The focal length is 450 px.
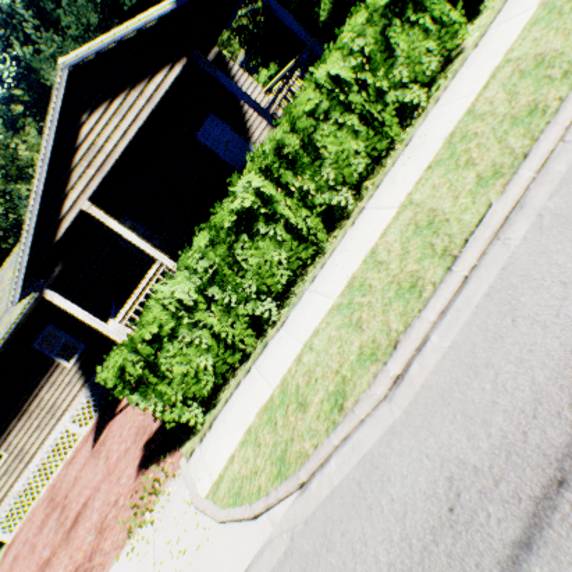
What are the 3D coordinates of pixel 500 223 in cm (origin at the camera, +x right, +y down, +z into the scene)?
(236, -70, 523)

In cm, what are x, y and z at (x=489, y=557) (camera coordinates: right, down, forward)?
(138, 188, 324)

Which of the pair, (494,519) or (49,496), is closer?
(494,519)

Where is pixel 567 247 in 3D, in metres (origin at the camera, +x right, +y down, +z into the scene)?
(2.55, -0.36, 4.36)

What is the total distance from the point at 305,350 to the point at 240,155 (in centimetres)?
1252

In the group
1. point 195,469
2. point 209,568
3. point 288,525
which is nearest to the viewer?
point 288,525

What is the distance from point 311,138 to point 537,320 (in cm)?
549

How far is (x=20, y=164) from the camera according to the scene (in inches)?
1885

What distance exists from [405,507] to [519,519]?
973 mm

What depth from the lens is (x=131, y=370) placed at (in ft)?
24.8

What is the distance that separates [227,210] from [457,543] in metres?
6.24

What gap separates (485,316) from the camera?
15.2ft

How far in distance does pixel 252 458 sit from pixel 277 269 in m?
3.56

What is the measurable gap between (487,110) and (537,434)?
501cm

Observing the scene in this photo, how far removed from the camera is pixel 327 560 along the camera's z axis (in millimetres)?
4261

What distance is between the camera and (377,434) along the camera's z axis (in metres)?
4.76

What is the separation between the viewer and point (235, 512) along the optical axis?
224 inches

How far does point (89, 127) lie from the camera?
435 inches

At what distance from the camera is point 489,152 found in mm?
6098

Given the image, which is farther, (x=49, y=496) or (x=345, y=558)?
(x=49, y=496)

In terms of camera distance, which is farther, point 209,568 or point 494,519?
point 209,568

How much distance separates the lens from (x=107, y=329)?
1185 cm

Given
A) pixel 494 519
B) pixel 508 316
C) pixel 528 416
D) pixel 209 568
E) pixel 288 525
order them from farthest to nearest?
pixel 209 568 → pixel 288 525 → pixel 508 316 → pixel 528 416 → pixel 494 519
